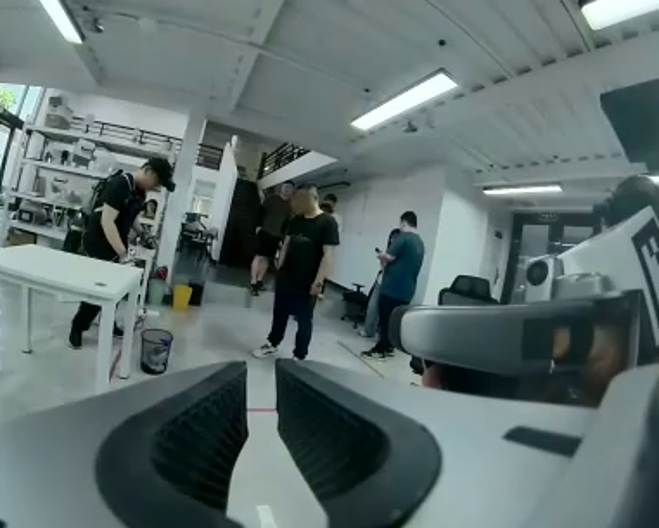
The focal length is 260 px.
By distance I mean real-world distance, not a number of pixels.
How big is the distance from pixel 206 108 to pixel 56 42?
6.908ft

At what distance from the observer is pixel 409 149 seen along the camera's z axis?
3624 mm

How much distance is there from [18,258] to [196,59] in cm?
254.9

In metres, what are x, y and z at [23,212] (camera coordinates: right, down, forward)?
(-3.568, -0.524, 1.715)

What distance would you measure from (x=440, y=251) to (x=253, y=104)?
3.314 metres

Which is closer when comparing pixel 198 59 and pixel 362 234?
pixel 198 59

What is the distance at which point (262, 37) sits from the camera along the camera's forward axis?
5.230ft

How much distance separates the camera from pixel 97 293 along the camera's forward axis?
79.8cm

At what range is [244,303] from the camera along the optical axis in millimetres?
3726

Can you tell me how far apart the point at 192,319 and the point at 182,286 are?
0.452 metres

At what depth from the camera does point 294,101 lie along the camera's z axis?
2.808 meters

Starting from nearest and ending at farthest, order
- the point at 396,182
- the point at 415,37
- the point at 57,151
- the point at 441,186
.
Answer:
the point at 415,37, the point at 57,151, the point at 441,186, the point at 396,182

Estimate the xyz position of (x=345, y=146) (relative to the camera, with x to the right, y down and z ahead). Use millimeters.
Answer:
(298, -1793, 3850)

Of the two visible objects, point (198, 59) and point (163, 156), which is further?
point (163, 156)

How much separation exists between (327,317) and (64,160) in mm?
4565

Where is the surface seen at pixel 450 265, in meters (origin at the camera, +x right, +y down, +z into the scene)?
(1.842, 0.048, 4.016)

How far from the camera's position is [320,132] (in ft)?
11.880

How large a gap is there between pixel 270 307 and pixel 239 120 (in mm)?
2794

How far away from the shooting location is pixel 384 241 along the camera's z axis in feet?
14.970

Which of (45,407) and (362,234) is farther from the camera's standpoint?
(362,234)

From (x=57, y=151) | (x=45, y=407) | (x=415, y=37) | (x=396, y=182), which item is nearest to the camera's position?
(x=45, y=407)

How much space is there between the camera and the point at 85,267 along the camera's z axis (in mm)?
993

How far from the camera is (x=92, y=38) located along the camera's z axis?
137.5 cm
